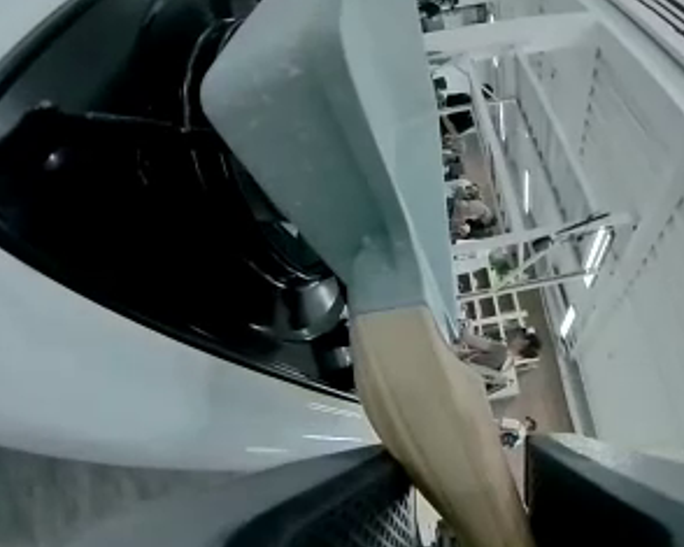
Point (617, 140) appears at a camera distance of 2554 millimetres.
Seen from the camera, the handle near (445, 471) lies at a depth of 88 millimetres.
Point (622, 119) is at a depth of 2384 millimetres.
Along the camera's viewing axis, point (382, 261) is 103 millimetres out.
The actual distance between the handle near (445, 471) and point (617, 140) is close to 3816 millimetres.
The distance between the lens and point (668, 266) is 2039 millimetres.
